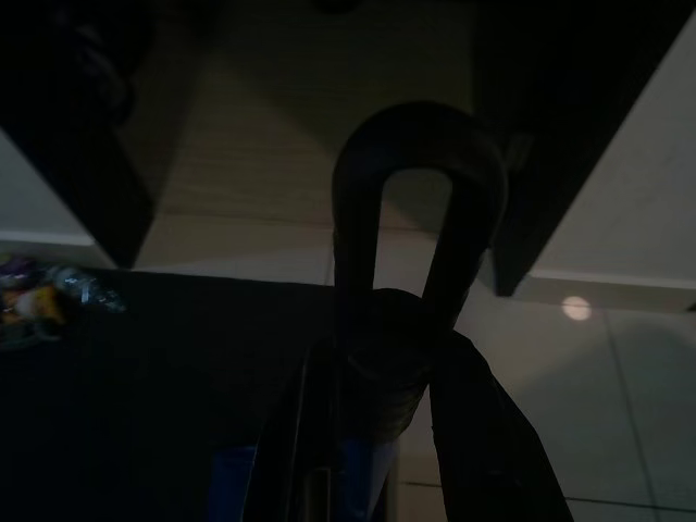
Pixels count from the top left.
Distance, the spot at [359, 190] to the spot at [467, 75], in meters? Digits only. 0.890
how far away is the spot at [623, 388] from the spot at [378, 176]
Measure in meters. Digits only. 0.688
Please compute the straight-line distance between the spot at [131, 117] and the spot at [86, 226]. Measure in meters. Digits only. 0.365
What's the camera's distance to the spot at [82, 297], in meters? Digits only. 0.588
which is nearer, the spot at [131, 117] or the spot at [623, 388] spot at [623, 388]
